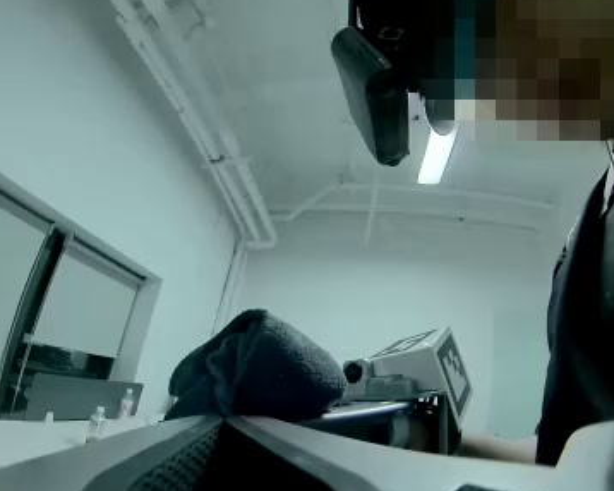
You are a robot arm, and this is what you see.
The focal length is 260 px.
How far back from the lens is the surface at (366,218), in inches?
Roughly 139.3 in
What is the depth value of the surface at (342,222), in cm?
Roughly 352.2 cm
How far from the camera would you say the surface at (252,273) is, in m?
Roughly 3.171 m
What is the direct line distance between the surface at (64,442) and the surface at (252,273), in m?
Roughly 2.679 m
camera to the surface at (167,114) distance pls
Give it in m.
Roughly 1.752 m
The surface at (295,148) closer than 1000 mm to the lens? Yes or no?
No
